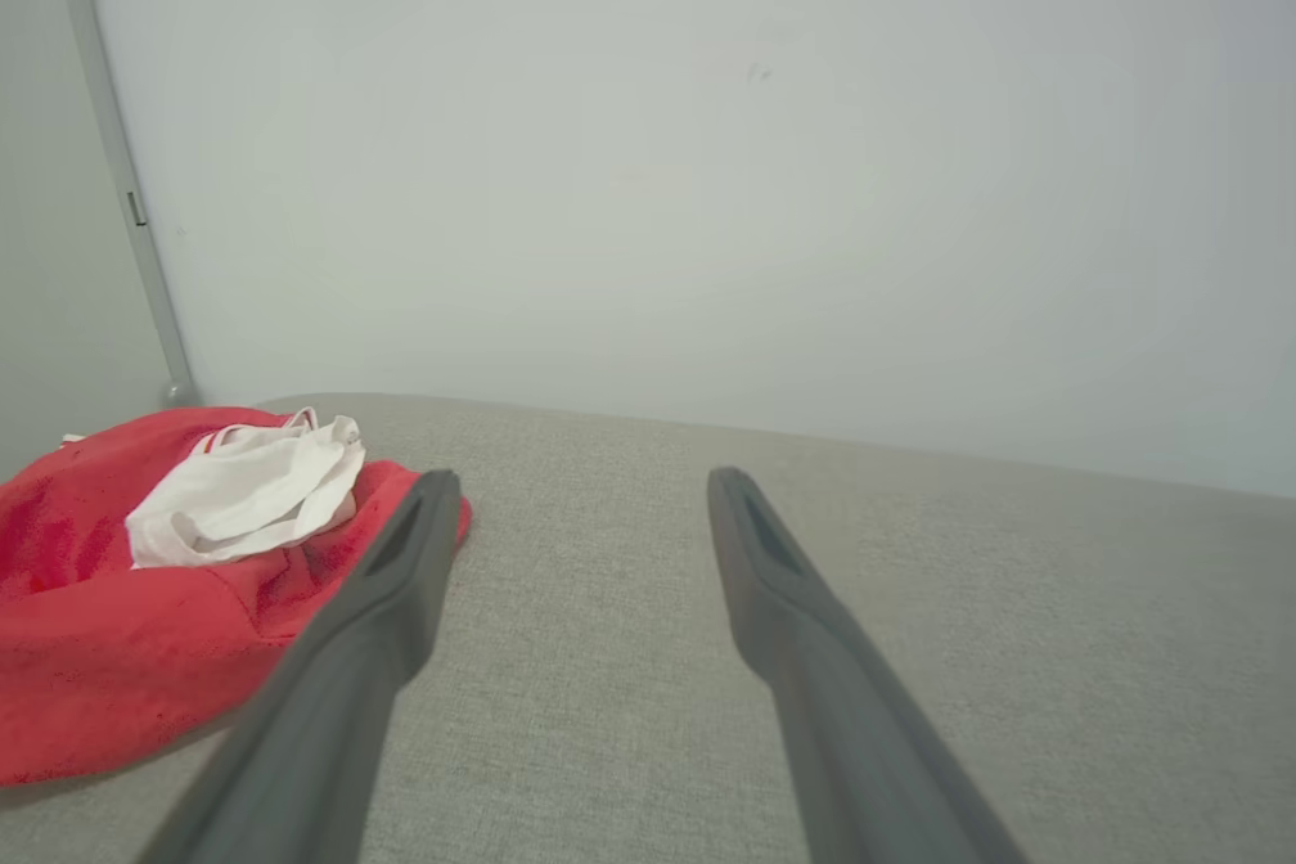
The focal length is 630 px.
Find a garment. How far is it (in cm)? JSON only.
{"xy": [257, 490], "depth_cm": 29.7}
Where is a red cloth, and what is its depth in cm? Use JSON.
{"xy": [35, 660], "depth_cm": 20.2}
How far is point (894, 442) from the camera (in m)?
0.68
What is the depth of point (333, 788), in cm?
6.1
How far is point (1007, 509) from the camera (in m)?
0.39
